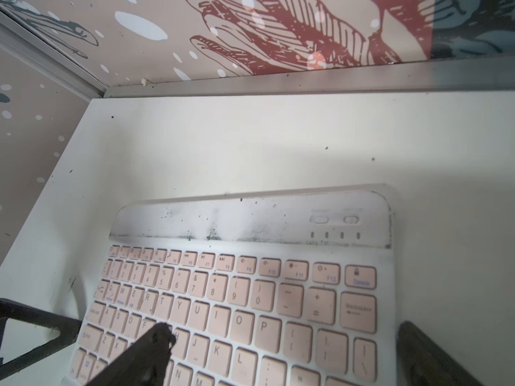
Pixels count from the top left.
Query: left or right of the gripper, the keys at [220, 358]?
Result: left
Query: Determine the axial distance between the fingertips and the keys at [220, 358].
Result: 14mm
